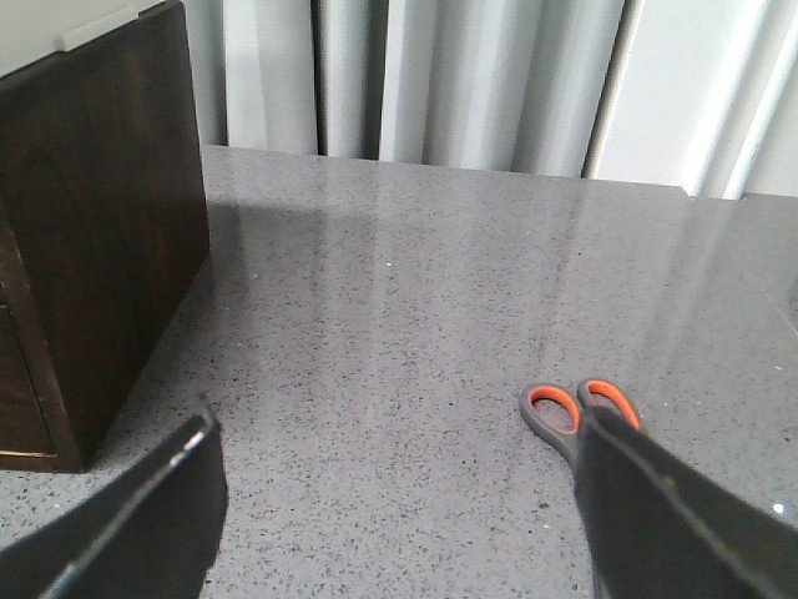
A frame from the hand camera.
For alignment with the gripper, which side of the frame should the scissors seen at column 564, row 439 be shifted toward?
Left
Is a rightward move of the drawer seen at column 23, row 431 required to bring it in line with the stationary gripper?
Yes
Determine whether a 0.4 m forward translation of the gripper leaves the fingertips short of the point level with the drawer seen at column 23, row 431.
No
